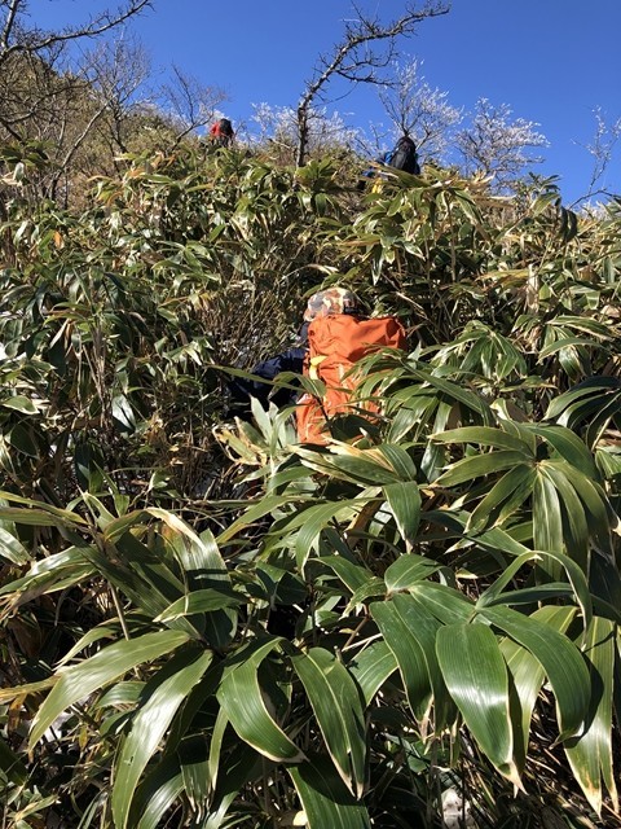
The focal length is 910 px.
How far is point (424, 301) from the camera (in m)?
4.757
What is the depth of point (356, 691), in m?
2.185
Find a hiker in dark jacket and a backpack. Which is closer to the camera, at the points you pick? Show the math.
Hiker in dark jacket: pixel (287, 356), depth ~ 467.5 cm
Backpack: pixel (338, 367), depth ~ 407.2 cm
Depths: 407.2 < 467.5
Closer: backpack
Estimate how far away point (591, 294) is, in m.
4.031
